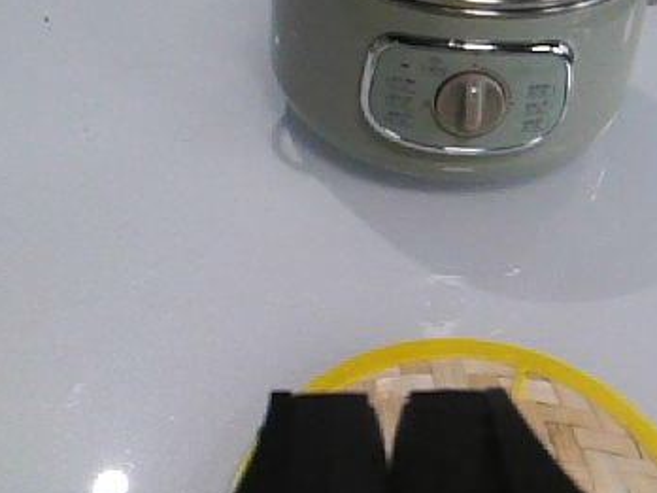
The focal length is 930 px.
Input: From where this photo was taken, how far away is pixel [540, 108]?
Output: 531mm
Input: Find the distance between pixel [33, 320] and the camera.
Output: 518mm
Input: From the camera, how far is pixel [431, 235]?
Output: 573mm
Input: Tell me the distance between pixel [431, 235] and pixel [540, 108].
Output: 103mm
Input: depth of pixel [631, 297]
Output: 540mm
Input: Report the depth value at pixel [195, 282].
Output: 540mm
